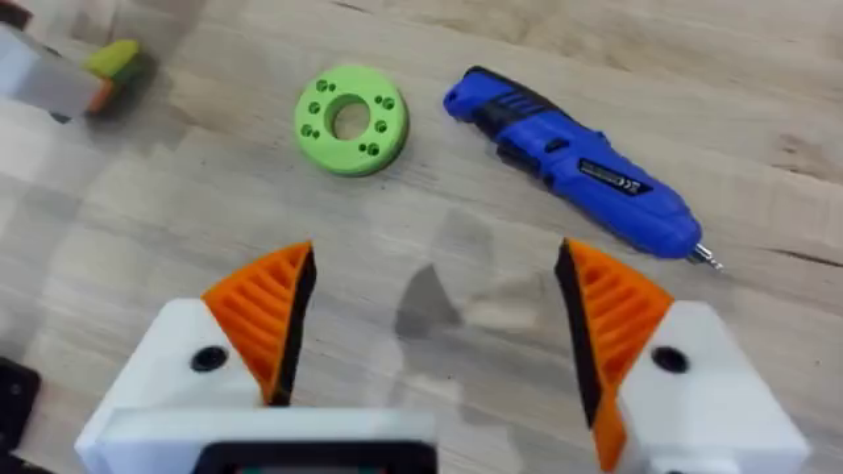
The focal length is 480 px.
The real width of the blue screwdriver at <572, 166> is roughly 0.049 meters.
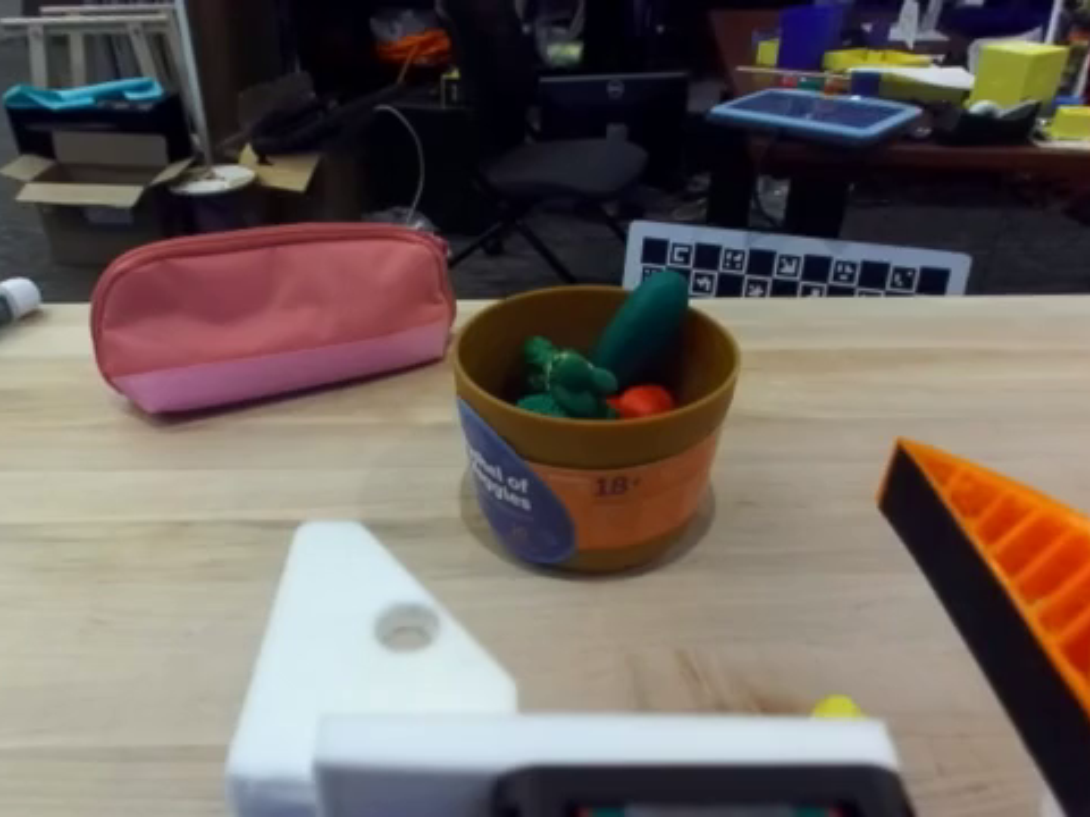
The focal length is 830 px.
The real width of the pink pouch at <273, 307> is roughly 0.109 meters.
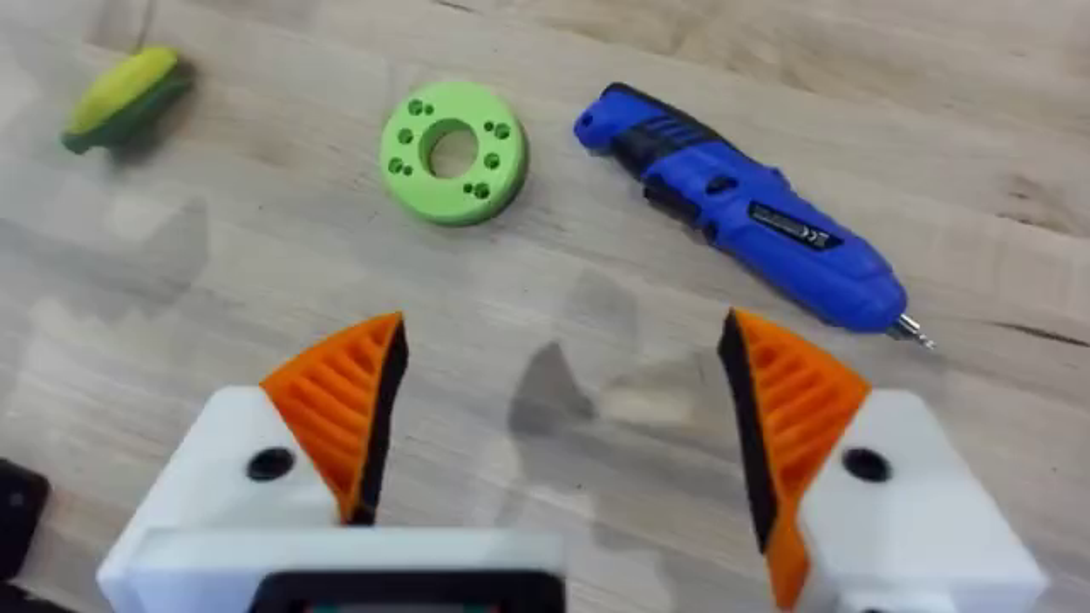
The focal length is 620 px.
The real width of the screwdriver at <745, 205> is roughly 0.049 meters.
